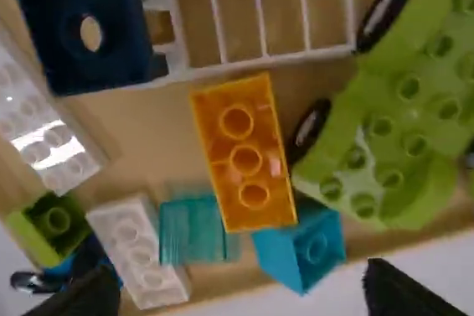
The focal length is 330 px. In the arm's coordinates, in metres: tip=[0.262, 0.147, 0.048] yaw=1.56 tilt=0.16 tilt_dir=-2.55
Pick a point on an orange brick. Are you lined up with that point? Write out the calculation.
Orange brick: pixel (246, 157)
Where the gripper would land: (252, 204)
Gap right in the image ≈ -0.002 m
Gap up in the image ≈ 0.021 m
Image right, in the arm's axes = (cos(yaw), sin(yaw)) = (cos(1.56), sin(1.56)) = (0.011, 1.000)
Image up, in the arm's axes = (-sin(yaw), cos(yaw)) = (-1.000, 0.011)
Move = gap right · image right + gap up · image up = -0.002 · (0.011, 1.000) + 0.021 · (-1.000, 0.011) = (-0.021, -0.002) m
Target = tip + move = (0.262, 0.147) + (-0.021, -0.002) = (0.241, 0.145) m
Distance to move = √((-0.021)² + (-0.002)²) = 0.021 m
Lined up (within 0.02 m)? 0.021 ≥ 0.02, so no
